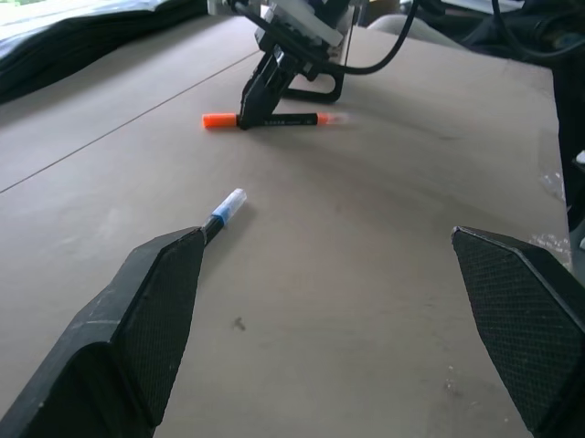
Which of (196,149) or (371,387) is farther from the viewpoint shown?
(196,149)

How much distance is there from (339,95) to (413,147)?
10.4 centimetres

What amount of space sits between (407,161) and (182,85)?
0.817 ft

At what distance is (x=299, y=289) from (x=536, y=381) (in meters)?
0.14

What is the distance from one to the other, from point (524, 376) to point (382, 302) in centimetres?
13.4

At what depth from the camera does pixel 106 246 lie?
0.21 m

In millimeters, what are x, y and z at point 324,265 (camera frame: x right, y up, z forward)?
(19, -27, 220)

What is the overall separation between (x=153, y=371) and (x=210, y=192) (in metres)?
0.20

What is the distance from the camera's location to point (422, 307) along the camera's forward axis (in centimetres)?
20.3

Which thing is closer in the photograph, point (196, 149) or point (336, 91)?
point (196, 149)

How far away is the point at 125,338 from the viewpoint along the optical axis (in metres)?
0.06

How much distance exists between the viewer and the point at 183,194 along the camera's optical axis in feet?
0.84

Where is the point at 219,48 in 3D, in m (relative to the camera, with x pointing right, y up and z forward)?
(-0.096, 0.228, 0.476)

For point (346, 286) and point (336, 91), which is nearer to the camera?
point (346, 286)

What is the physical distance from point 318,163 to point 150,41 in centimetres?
32.9

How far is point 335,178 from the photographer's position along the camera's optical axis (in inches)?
11.36

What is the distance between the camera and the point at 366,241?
0.24 metres

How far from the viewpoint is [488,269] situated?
0.09 m

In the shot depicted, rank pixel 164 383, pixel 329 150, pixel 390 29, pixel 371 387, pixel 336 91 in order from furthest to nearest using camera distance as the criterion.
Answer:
pixel 390 29
pixel 336 91
pixel 329 150
pixel 371 387
pixel 164 383

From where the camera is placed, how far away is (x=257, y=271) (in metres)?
0.21

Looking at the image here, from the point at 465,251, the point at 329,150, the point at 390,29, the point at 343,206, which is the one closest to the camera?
the point at 465,251

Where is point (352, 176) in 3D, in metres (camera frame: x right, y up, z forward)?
(0.048, 0.036, 0.291)

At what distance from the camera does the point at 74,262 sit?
20.4 centimetres
